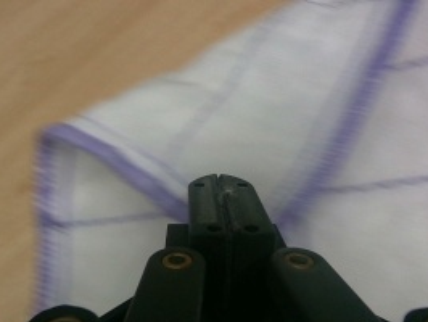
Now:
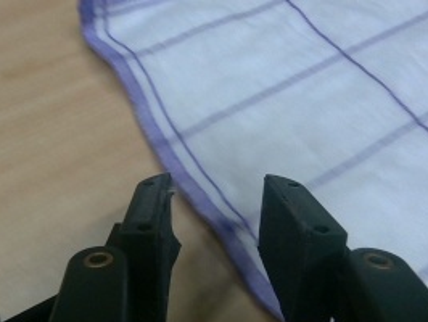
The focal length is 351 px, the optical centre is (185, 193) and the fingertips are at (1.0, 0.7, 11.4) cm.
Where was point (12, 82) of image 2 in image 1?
[26, 194]
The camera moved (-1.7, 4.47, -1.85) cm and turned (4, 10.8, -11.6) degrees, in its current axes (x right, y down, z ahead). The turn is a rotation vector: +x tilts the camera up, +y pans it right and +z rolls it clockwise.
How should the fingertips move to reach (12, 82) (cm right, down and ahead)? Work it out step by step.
Same point in image 1: (26, 194)
Lens distortion: small
Corrected for the turn = (26, 194) rotated by (-4, -10.8, 11.6) degrees = (-61, 177)
Parallax in y = 177 - 82 = 95 px
Pixels from centre = 177 - 193 = -16 px
Depth = (focal length * move down - pixels from centre * move ahead) / parallax = (351 * 4.47 - (-16) * (-1.85)) / 95 = (1568.97 - 29.6) / 95 = 1539.37 / 95 = 16.2 cm
Right of the camera = (x - centre x) * depth / focal length = (12 - 185) * 16.2 / 351 = -8.0 cm
Down from the camera = (y - centre y) * depth / focal length = (82 - 193) * 16.2 / 351 = -5.1 cm
Offset = (right, down, depth) - fingertips = (-8.0, -5.1, 16.2) - (1.0, 0.7, 11.4) = (-9.0, -5.8, 4.8) cm
Between the fingers? no
